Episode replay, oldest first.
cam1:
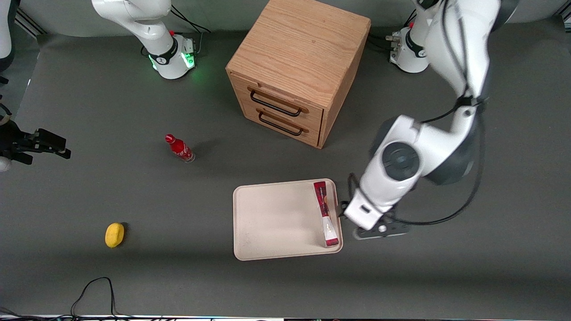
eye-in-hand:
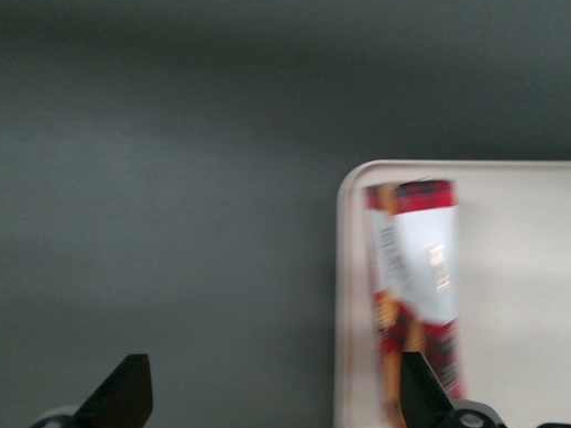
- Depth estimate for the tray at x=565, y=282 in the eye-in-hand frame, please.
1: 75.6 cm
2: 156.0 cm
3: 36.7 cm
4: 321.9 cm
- 3
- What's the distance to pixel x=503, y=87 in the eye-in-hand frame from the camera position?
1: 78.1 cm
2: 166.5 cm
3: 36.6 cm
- 3
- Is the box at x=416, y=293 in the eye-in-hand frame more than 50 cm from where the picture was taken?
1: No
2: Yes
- 1
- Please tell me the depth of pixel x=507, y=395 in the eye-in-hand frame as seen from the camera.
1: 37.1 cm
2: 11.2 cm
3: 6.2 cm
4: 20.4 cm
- 1
